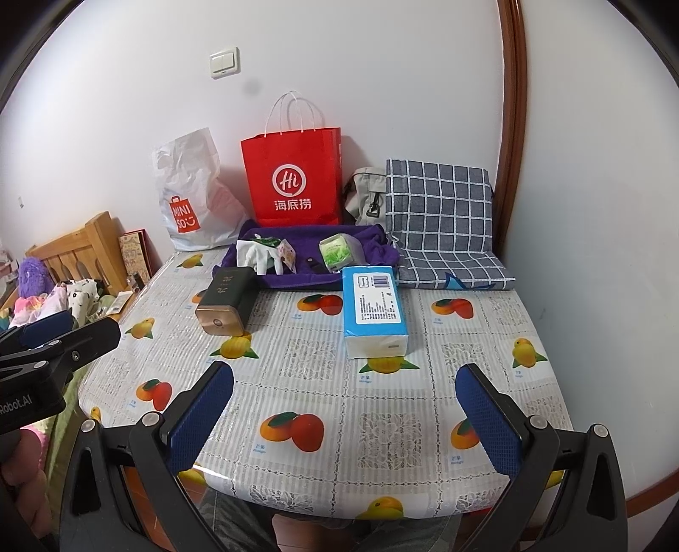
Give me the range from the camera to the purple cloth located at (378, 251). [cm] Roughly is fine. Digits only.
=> 55
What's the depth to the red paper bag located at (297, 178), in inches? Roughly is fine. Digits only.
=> 23
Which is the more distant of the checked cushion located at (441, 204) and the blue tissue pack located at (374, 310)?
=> checked cushion
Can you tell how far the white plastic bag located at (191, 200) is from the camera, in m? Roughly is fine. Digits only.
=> 0.53
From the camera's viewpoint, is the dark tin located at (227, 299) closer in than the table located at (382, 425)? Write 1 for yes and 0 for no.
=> 0
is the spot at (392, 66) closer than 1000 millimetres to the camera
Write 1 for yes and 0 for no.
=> 1
